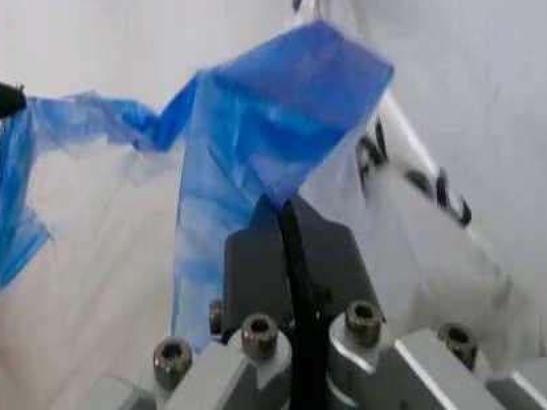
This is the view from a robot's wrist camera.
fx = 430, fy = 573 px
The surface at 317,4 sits 14.7 in from the camera.
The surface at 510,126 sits 13.1 in from the camera.
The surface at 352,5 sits 14.7 in from the camera.
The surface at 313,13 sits 14.8 in from the camera.
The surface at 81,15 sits 21.7 in from the camera.
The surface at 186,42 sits 18.5 in from the camera.
